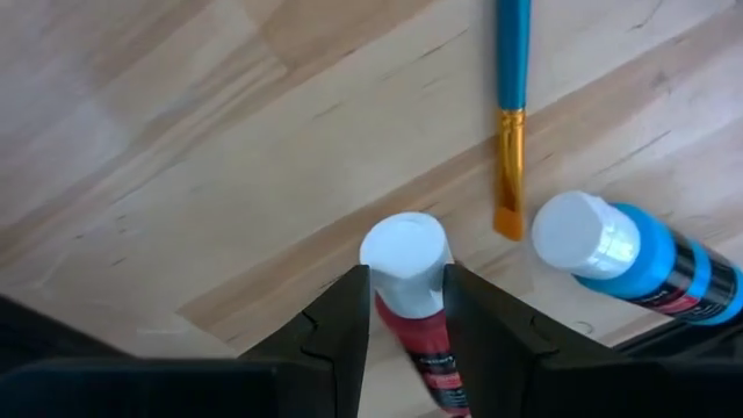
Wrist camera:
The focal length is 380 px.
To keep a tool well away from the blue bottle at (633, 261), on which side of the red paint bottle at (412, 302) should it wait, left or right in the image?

left

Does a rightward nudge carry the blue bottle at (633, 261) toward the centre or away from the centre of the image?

away from the centre

